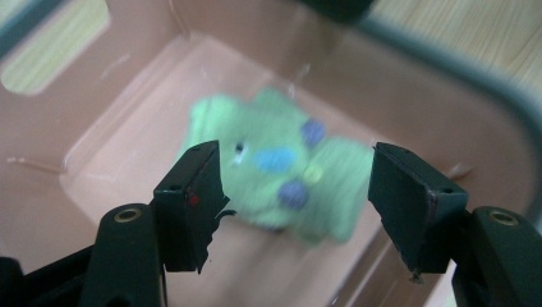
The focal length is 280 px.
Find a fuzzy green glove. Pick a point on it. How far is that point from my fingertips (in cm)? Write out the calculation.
Where the fingertips would meet: pixel (296, 169), depth ≈ 11.2 cm
Fuzzy green glove: pixel (295, 173), depth ≈ 15.0 cm
Ahead = object depth − fingertip depth = 15.0 − 11.2 = 3.8 cm
Right of the fingertips ≈ 0.4 cm
Down from the fingertips ≈ 0.4 cm
Straight-line distance = √(ahead² + right² + down²) = √(3.8² + 0.4² + 0.4²) = 3.8 cm
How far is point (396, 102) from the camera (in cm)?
15.8
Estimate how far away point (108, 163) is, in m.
0.216
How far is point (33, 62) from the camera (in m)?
0.175
